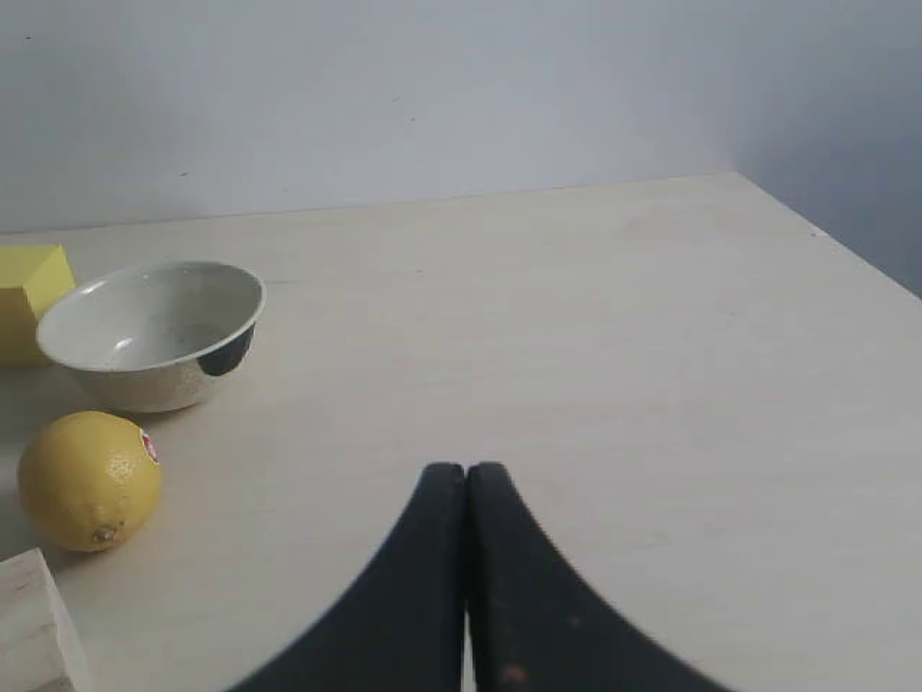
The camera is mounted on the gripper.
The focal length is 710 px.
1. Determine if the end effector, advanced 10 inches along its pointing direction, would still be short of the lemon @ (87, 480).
nope
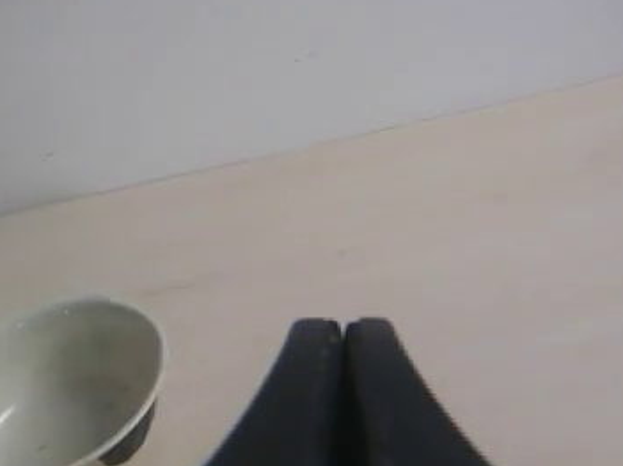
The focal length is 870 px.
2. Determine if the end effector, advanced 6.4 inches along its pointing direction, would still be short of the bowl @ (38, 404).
yep
